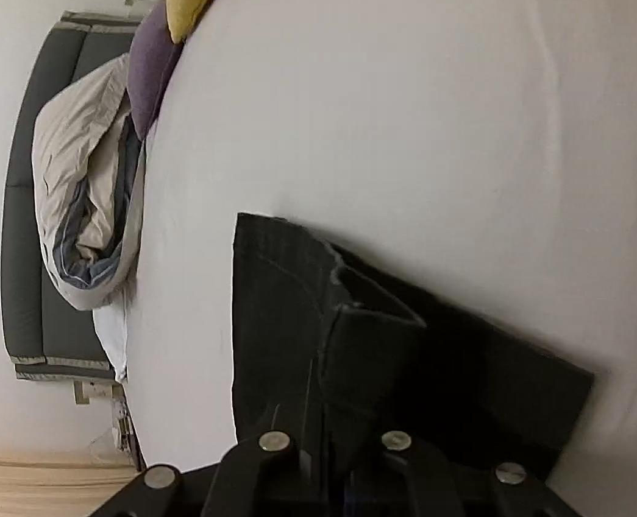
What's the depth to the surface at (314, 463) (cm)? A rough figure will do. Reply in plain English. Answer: Looking through the camera, the surface at (314, 463) is about 7 centimetres away.
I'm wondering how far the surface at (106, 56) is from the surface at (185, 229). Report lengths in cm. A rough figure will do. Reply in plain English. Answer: The distance separating the surface at (185, 229) and the surface at (106, 56) is roughly 180 centimetres.
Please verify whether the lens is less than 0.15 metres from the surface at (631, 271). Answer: yes
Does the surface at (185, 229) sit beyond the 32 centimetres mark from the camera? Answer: yes
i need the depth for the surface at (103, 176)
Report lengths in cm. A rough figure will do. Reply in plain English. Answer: The surface at (103, 176) has a depth from the camera of 98 centimetres.
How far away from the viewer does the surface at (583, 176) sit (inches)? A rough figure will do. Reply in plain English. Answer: The surface at (583, 176) is at a depth of 4 inches.
